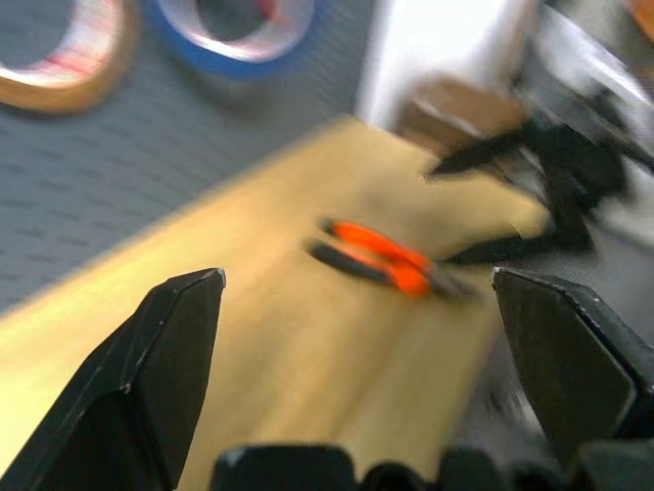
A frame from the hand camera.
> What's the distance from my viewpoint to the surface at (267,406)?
0.264 metres.
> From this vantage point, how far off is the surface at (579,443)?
0.071 metres.
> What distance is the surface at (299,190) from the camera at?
0.445 metres.
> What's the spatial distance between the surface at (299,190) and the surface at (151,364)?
0.388 metres.
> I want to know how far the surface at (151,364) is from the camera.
0.065 metres.
